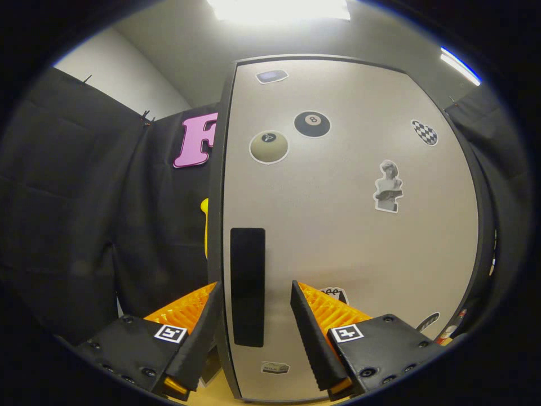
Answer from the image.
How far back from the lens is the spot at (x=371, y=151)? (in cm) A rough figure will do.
22 cm

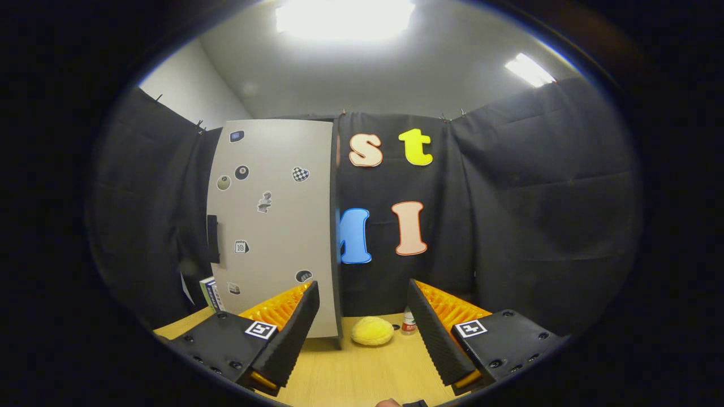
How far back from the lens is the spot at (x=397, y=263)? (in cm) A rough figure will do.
93 cm

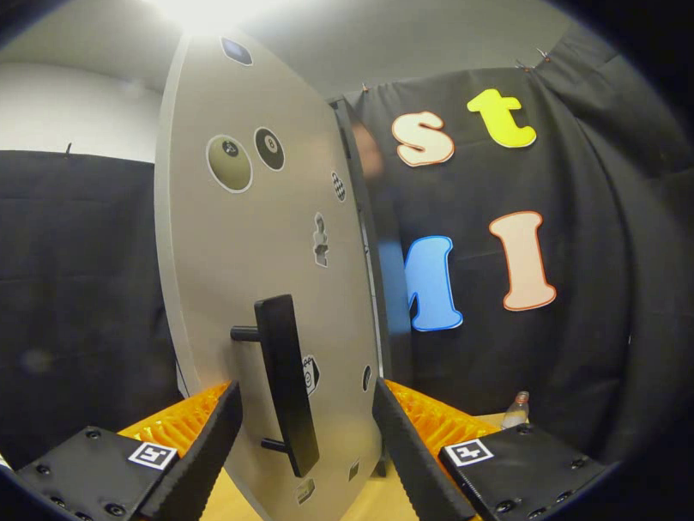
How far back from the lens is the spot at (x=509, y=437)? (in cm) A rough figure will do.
7 cm

